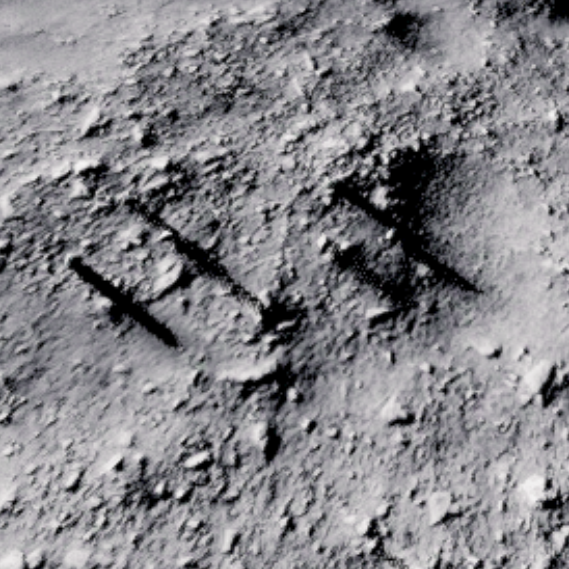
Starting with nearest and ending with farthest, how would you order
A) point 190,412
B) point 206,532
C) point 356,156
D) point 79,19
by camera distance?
point 206,532, point 190,412, point 356,156, point 79,19

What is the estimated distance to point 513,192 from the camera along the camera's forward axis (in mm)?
2687

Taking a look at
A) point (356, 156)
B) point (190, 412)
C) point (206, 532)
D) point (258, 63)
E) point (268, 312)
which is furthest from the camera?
point (258, 63)

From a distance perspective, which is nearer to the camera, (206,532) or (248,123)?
(206,532)

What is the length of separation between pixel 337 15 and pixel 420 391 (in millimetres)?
2443

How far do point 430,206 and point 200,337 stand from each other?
41.3 inches

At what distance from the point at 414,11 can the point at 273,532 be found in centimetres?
301

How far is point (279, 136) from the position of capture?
2.96 metres

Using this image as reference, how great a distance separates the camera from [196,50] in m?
3.42

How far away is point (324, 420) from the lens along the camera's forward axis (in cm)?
208

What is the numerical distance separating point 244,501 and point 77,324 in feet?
2.72

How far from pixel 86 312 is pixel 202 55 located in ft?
4.91

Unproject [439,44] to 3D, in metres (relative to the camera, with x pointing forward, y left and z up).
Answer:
(3.46, -0.86, 1.34)

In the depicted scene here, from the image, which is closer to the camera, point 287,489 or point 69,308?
point 287,489

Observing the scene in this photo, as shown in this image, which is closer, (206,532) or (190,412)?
(206,532)

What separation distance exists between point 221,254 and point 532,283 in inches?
45.5

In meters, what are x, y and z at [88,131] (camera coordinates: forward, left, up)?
(3.00, 0.84, 0.69)

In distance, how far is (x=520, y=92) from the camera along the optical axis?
10.3 feet

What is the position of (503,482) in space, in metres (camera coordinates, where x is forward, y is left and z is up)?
(1.93, -0.63, -0.55)

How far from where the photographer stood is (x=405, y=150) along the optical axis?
2.88m

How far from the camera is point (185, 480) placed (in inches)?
78.6

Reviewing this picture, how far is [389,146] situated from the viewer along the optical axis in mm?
2899

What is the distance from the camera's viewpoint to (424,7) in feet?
12.3
